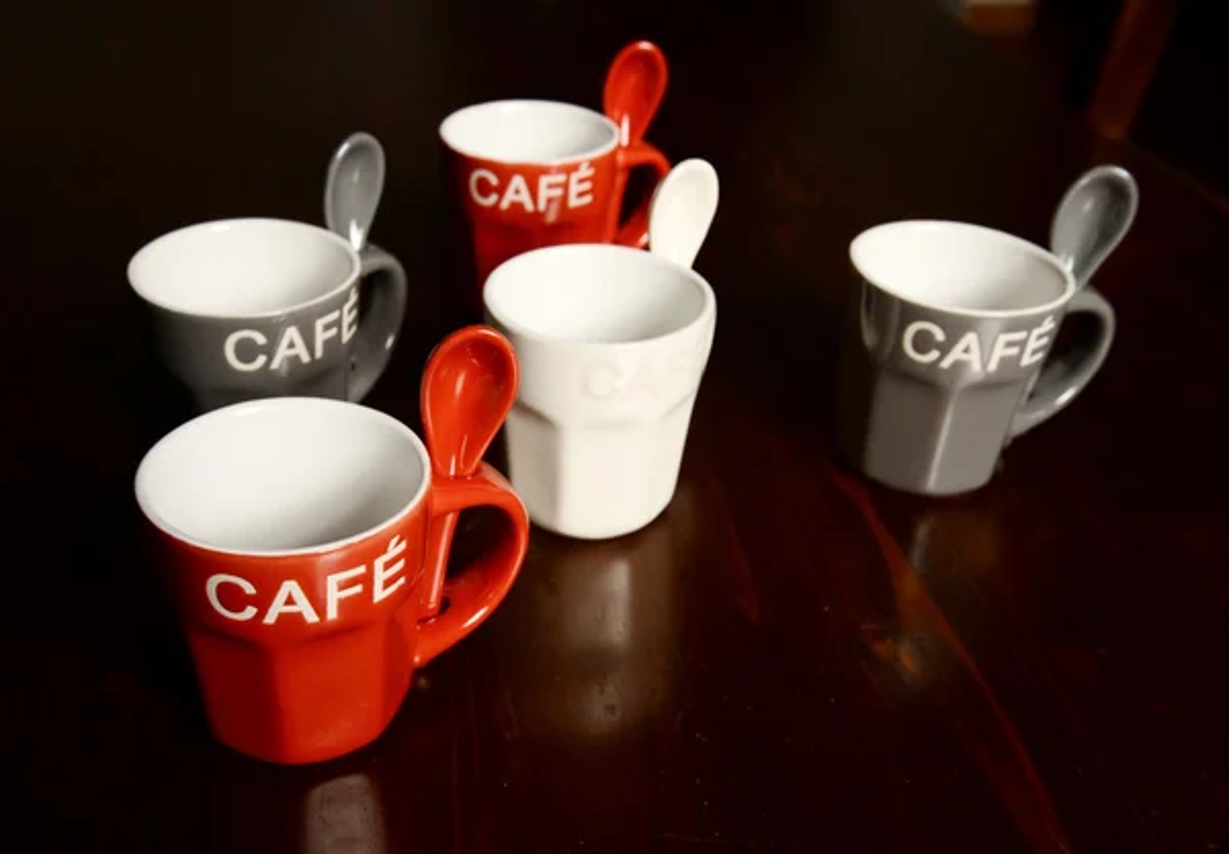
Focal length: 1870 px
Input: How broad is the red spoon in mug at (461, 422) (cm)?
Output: 1.8 centimetres
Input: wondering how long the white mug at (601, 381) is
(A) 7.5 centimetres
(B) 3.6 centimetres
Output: A
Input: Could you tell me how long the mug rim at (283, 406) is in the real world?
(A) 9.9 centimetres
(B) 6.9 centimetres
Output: B
